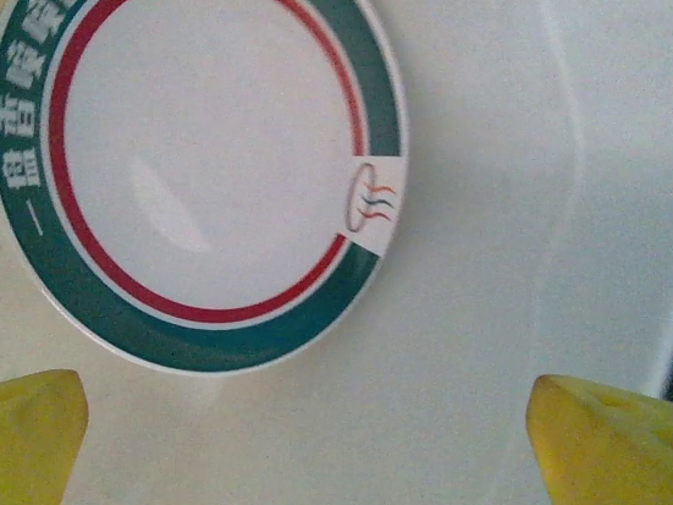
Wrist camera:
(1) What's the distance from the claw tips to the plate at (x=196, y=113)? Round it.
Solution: 0.13 m
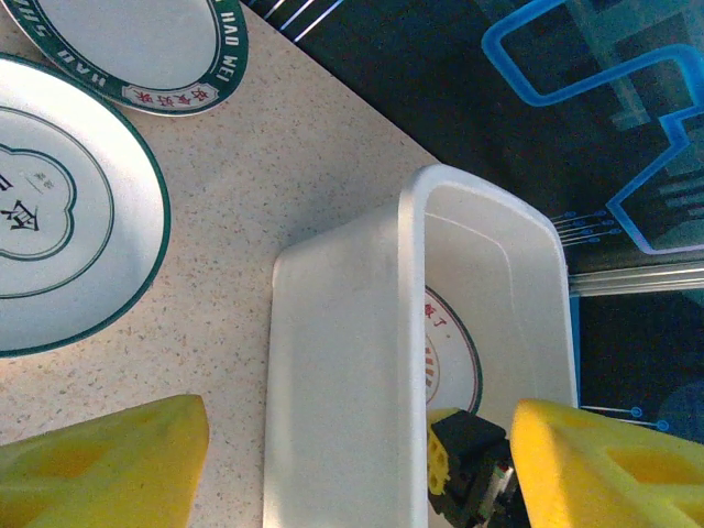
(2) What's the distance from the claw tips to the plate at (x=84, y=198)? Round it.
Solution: 0.28 m
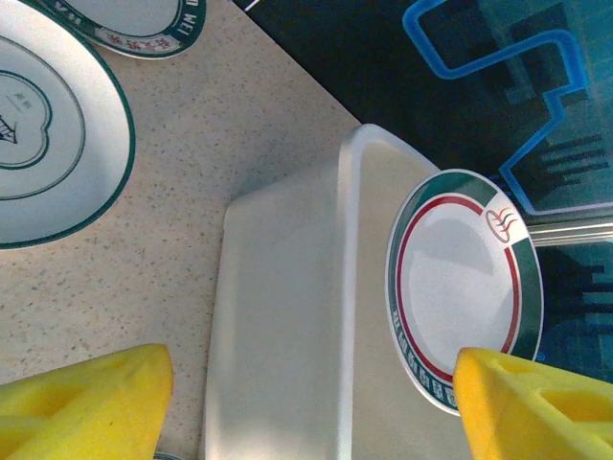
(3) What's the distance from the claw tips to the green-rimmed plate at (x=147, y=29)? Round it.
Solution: 0.37 m
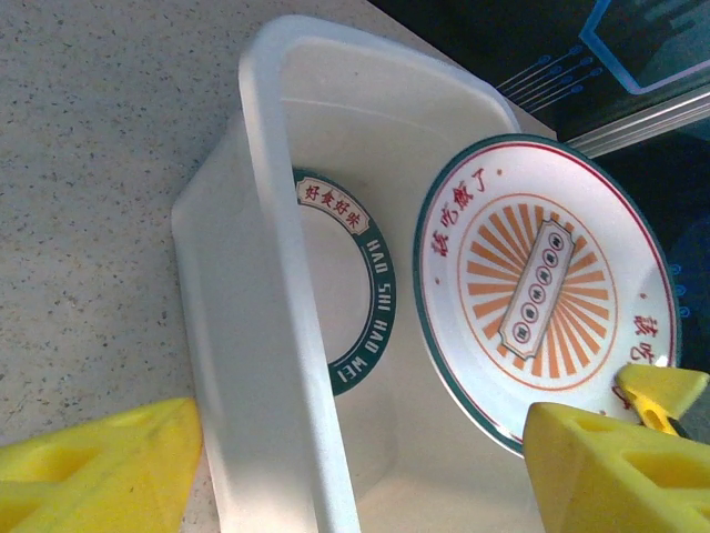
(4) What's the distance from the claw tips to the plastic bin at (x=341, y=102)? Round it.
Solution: 0.23 m
